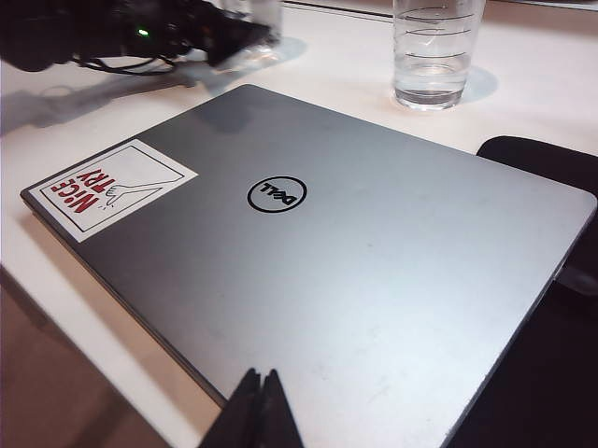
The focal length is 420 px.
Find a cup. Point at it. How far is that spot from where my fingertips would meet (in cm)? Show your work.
Where the fingertips would meet: pixel (264, 387), depth ≈ 9.6 cm
Cup: pixel (434, 30), depth ≈ 35.1 cm
Ahead = object depth − fingertip depth = 35.1 − 9.6 = 25.5 cm
Right of the fingertips ≈ 11.6 cm
Down from the fingertips ≈ -19.5 cm
Distance = √(ahead² + right² + down²) = √(25.5² + 11.6² + (-19.5)²) = 34.1 cm
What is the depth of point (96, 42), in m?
0.417
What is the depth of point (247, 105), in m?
0.386
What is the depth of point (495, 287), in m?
0.209
